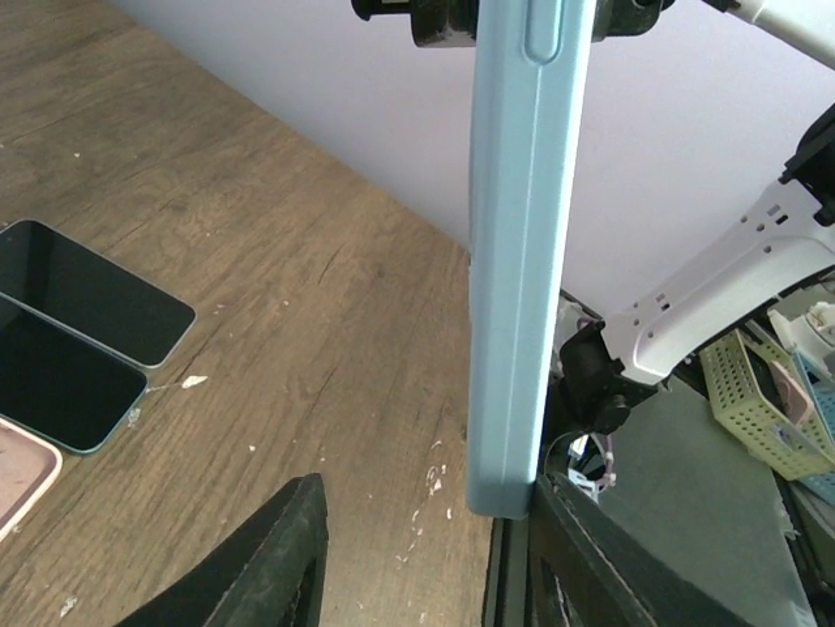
How far does the hand have to reach forward to get level with the phone at (54, 277) in m? No need to be exact. Tell me briefly.
0.28 m ahead.
How big is the sideways gap from the hand to the phone at (54, 277), and which way in m? No need to be exact. Tell me briefly.
0.27 m left, more or less.
